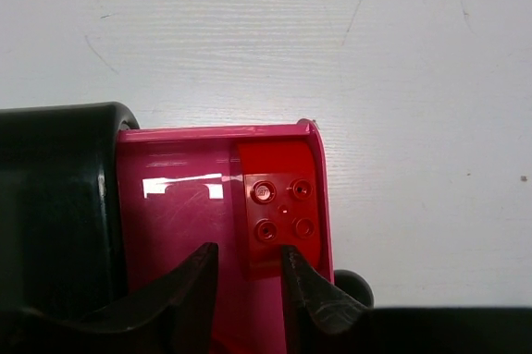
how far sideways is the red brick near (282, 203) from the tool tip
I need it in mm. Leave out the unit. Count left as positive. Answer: -14
